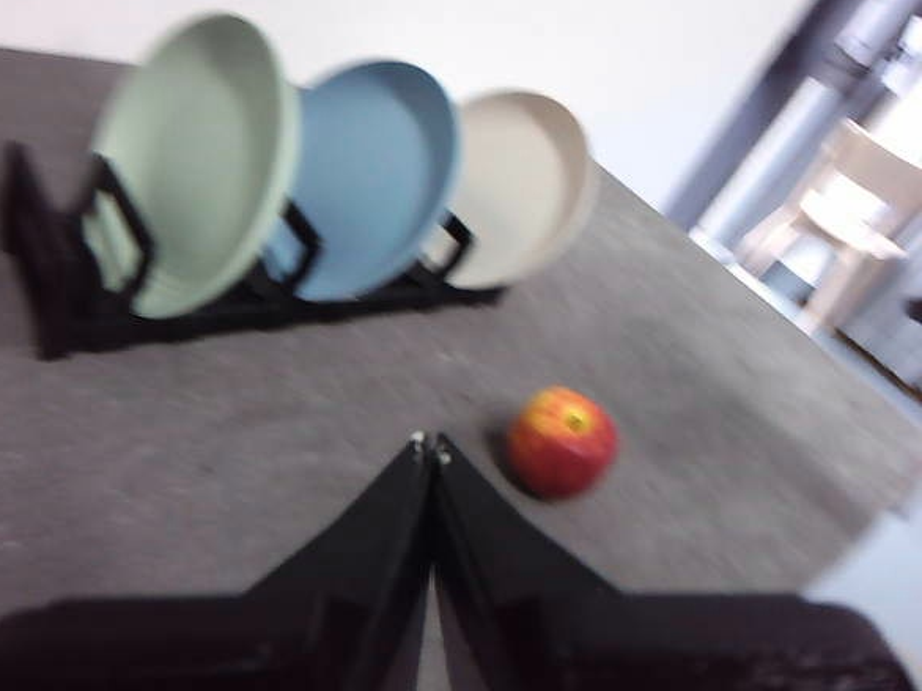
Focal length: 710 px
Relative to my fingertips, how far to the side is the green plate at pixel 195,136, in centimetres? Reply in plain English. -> The side-to-side move that centers the gripper on the green plate at pixel 195,136 is 16.0 centimetres to the left.
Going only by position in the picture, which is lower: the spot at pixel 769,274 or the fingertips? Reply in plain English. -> The fingertips are lower in the picture.
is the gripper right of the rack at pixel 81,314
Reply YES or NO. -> YES.
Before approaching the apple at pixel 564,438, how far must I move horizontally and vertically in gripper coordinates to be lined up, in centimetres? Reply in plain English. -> The alignment correction needed for the apple at pixel 564,438 in the gripper frame is 8.9 centimetres to the right and 17.2 centimetres down.
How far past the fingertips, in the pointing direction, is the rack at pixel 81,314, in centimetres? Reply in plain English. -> Only counting the approach direction, the rack at pixel 81,314 is forward of the fingertip plane by 29.2 centimetres.
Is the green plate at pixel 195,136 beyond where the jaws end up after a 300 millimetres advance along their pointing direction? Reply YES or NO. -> YES.
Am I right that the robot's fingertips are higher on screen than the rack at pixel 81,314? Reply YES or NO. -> NO.
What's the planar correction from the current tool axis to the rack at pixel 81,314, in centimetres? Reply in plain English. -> To center the rack at pixel 81,314 on the tool axis, the gripper moves 21.1 centimetres to the left and 8.0 centimetres down.
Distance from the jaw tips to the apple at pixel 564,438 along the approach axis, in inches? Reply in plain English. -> Along the tool axis, the apple at pixel 564,438 sits beyond the tool tip by 11.9 inches.
